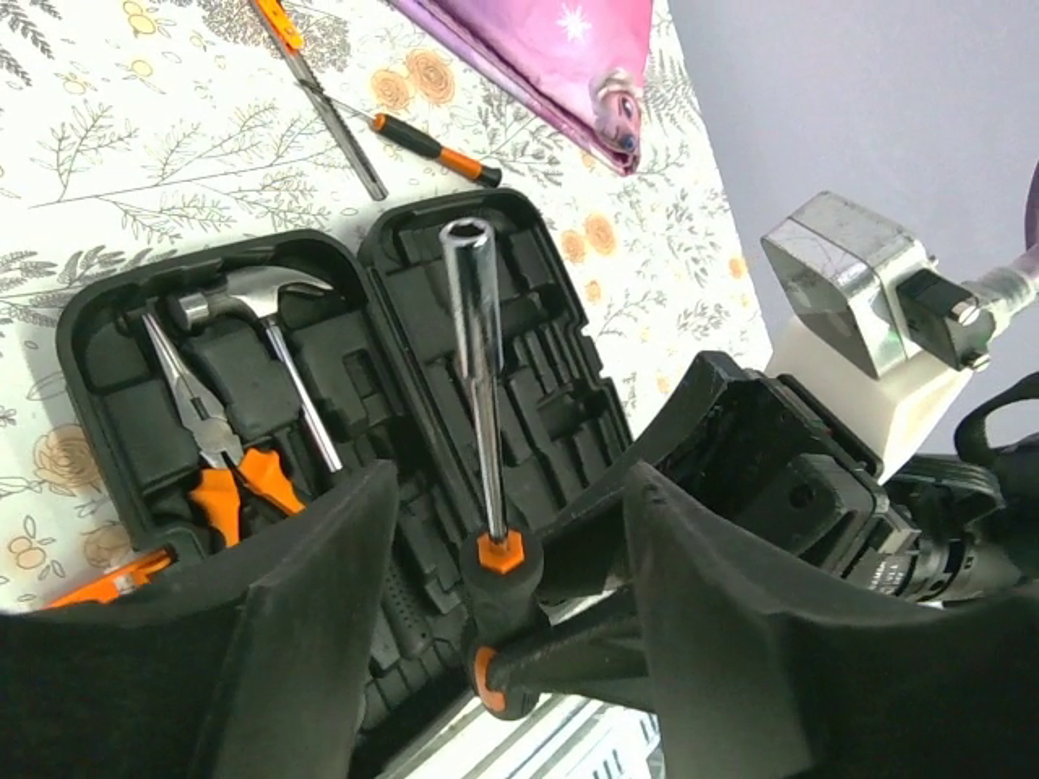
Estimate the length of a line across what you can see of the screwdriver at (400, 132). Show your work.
Actual size ~ 12.1 cm
Edge pixels: (327, 96), (498, 181)
Size in the image = sqrt((498 - 327)**2 + (181 - 96)**2) = 191 px
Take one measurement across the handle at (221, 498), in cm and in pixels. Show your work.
Actual size ~ 2.8 cm
Edge pixels: (201, 471), (239, 523)
Size in the image = sqrt((239 - 201)**2 + (523 - 471)**2) = 64 px
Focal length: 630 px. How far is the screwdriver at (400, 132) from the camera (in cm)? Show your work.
Depth = focal length * actual size / size in the image = 630 * 12.1 / 191 = 39.9 cm
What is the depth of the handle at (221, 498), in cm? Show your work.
Depth = focal length * actual size / size in the image = 630 * 2.8 / 64 = 27.6 cm
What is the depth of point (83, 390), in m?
0.236
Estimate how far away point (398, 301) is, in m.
0.356
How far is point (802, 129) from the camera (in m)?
0.661
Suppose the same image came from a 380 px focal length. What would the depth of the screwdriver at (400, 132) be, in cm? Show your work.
Depth = focal length * actual size / size in the image = 380 * 12.1 / 191 = 24.1 cm
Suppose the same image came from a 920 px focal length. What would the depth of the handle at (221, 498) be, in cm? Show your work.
Depth = focal length * actual size / size in the image = 920 * 2.8 / 64 = 40.2 cm
